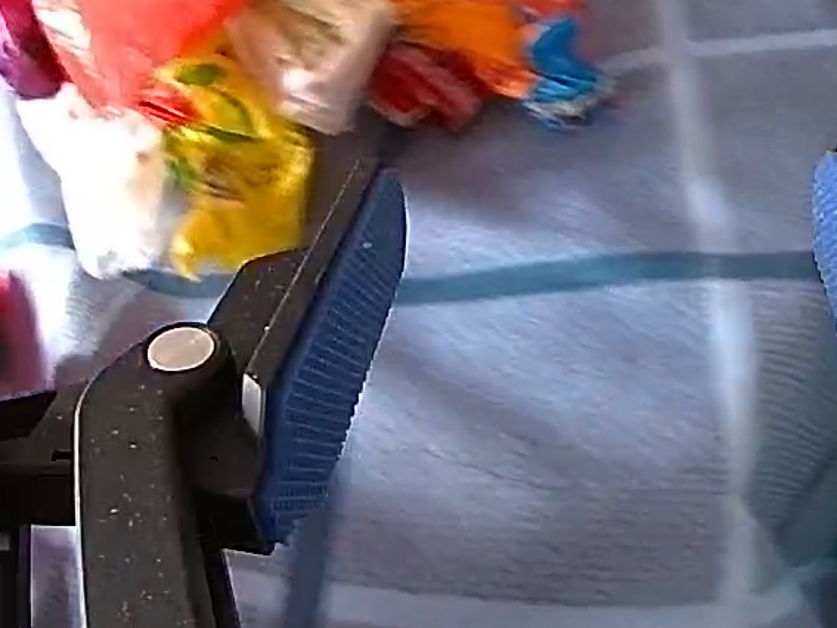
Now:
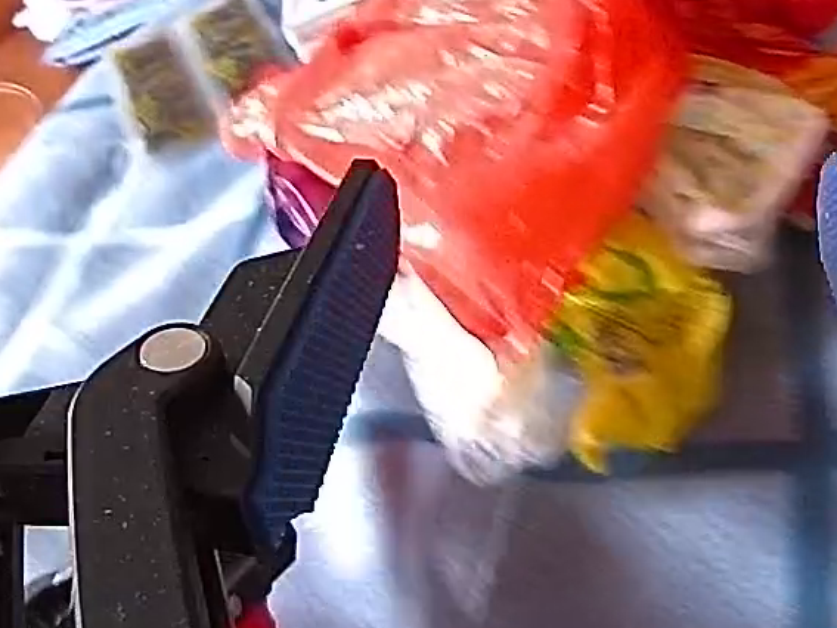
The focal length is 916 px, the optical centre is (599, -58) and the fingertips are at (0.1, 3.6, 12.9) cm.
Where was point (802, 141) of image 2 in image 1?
[366, 21]
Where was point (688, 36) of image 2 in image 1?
out of view
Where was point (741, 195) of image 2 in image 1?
[318, 60]
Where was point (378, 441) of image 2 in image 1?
[39, 246]
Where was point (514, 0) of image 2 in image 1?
out of view
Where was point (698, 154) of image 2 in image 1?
[299, 31]
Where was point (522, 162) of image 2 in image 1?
out of view
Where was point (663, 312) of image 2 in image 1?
[262, 159]
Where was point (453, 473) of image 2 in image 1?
[82, 270]
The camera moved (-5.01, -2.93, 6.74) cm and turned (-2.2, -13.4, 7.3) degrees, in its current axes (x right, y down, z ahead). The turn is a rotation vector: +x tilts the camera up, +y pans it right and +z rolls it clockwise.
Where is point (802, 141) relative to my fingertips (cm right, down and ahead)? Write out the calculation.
Same point in image 1: (366, 21)
Lens distortion: small
With the camera's turn undone = (366, 21) rotated by (2.2, 13.4, -7.3) degrees = (594, -2)
Disparity in x = 594 - 802 = -208 px
Pixels from centre = 594 - 599 = -5 px
Depth = (focal length × move right - pixels from centre × move ahead) / disparity = (916 × (-5.01) - (-5) × 6.74) / (-208) = (-4589.16 - (-33.7)) / (-208) = -4555.46 / (-208) = 21.9 cm
Right of the camera ≈ 5.0 cm
Down from the camera ≈ 4.9 cm
From the fingertips = (right, down, depth) - fingertips = (5.0, 4.9, 21.9) - (0.1, 3.6, 12.9) = (4.9, 1.3, 9.0) cm
Is that point where the fingertips would close? no
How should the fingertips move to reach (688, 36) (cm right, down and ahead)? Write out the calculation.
Same point in image 1: out of view, so can't triangulate
Estimated depth ≈ 22.3 cm
Right of the camera = (x - centre x) × depth / focal length = (688 - 599) × 22.3 / 916 = 2.2 cm
Down from the camera = (y - centre y) × depth / focal length = (36 - (-58)) × 22.3 / 916 = 2.3 cm
From the fingertips = (right, down, depth) - fingertips = (2.2, 2.3, 22.3) - (0.1, 3.6, 12.9) = (2.1, -1.3, 9.4) cm
Is that point where the fingertips would close? no
